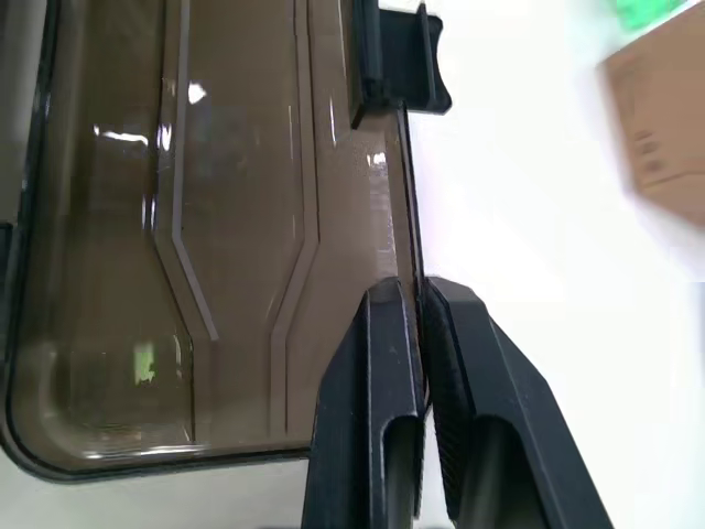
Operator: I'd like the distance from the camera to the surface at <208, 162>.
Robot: 11.2 cm
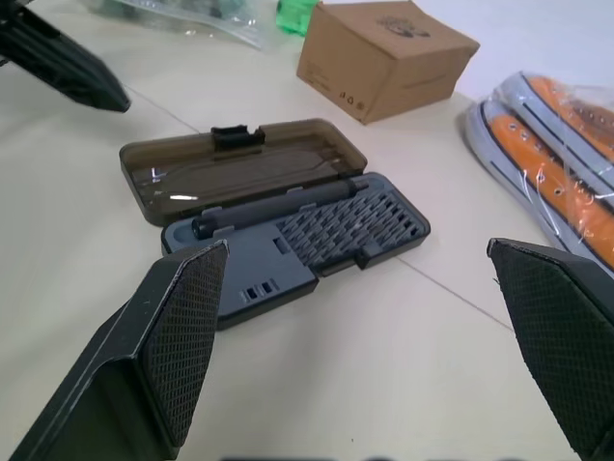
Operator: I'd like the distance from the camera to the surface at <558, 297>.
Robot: 7.3 cm
